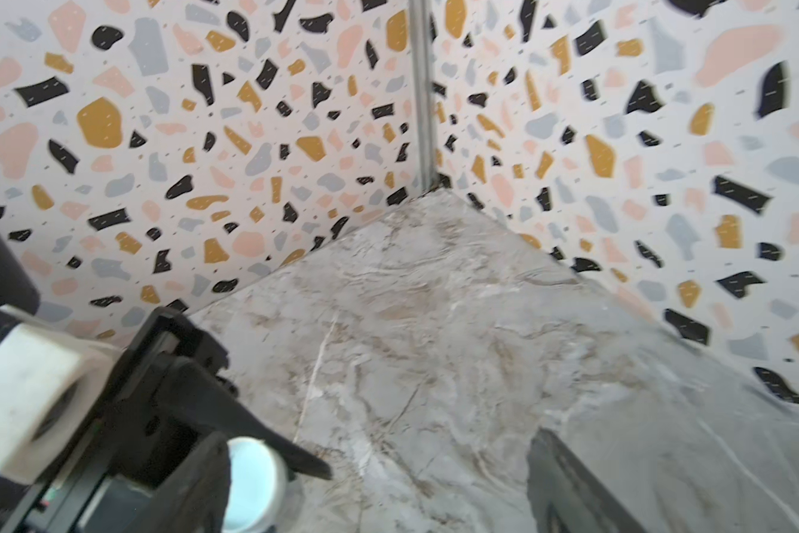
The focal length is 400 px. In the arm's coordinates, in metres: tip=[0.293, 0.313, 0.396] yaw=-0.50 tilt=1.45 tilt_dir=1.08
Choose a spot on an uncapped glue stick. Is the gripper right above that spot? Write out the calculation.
Uncapped glue stick: pixel (254, 484)
Where the gripper would land: below the image
Gap right in the image ≈ -0.041 m
Gap up in the image ≈ 0.011 m
Image right, in the arm's axes = (cos(yaw), sin(yaw)) = (cos(-0.50), sin(-0.50)) = (0.878, -0.479)
Image up, in the arm's axes = (-sin(yaw), cos(yaw)) = (0.479, 0.878)
Move = gap right * image right + gap up * image up = -0.041 * (0.878, -0.479) + 0.011 * (0.479, 0.878) = (-0.031, 0.029) m
New position = tip + move = (0.293, 0.313) + (-0.031, 0.029) = (0.262, 0.342) m
Length of the move = sqrt((-0.031)^2 + 0.029^2) = 0.042 m
Lined up (within 0.02 m)? 0.042 >= 0.02, so no
